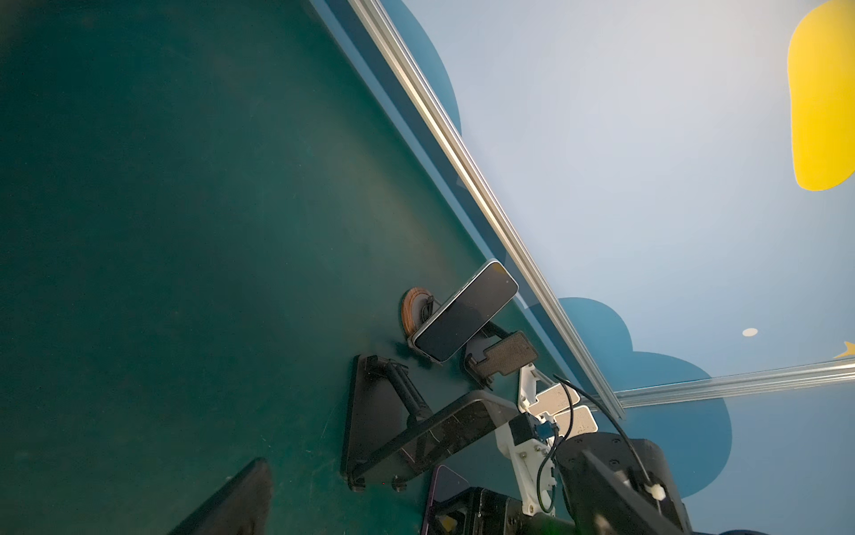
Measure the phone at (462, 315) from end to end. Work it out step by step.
True size ≈ 14.6 cm
Endpoints: (422, 354), (508, 272)
Size in pixels = sqrt((508 - 422)^2 + (354 - 272)^2) = 119 px
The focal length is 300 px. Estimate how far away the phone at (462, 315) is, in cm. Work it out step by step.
Distance = focal length * true size / size in pixels = 300 * 14.6 / 119 = 36.8 cm
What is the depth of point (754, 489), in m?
0.612
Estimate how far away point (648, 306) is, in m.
0.657
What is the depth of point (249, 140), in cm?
29.9
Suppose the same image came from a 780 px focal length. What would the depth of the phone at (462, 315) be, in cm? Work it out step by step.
Distance = focal length * true size / size in pixels = 780 * 14.6 / 119 = 95.7 cm
